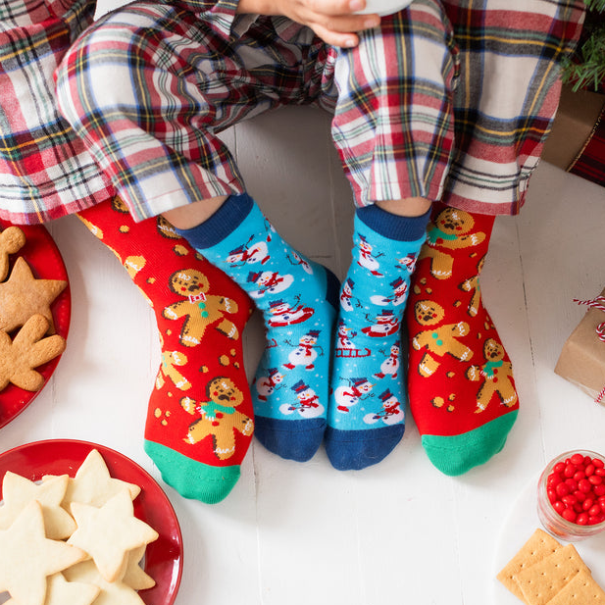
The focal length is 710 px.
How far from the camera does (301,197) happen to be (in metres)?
1.10

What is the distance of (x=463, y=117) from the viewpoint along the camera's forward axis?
789 millimetres

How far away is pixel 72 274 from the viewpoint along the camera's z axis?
1.06 meters

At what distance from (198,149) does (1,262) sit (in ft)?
1.29

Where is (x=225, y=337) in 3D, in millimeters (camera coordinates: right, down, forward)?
(-103, 47, 939)

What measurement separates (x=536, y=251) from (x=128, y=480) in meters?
0.68

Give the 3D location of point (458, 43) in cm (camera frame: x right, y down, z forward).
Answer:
(17, -28, 75)

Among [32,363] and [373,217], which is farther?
[32,363]

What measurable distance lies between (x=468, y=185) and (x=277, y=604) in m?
0.58

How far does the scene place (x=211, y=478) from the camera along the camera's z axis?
0.92m

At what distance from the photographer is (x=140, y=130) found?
0.73 m

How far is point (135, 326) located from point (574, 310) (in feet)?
2.14

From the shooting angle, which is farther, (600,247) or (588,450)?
(600,247)

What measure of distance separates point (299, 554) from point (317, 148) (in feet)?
1.98

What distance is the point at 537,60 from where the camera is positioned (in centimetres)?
73

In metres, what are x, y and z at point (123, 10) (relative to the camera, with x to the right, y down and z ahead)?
(-0.20, -0.32, 0.78)

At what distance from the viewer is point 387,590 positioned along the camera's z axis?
922 mm

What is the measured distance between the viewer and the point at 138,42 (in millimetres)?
743

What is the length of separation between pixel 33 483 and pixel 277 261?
1.38ft

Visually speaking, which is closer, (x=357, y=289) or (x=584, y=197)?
(x=357, y=289)

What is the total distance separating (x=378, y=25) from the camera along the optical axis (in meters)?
0.69
